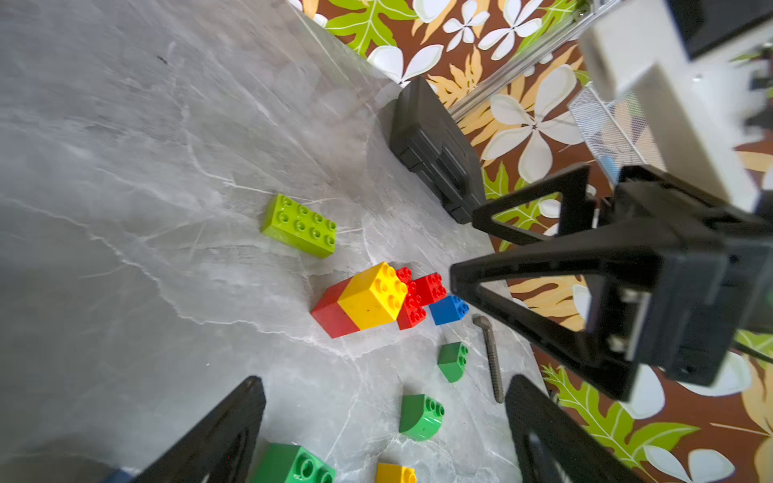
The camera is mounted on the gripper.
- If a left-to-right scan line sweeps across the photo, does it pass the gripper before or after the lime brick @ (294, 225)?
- after
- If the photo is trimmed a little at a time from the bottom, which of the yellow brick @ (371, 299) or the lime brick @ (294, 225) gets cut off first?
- the yellow brick
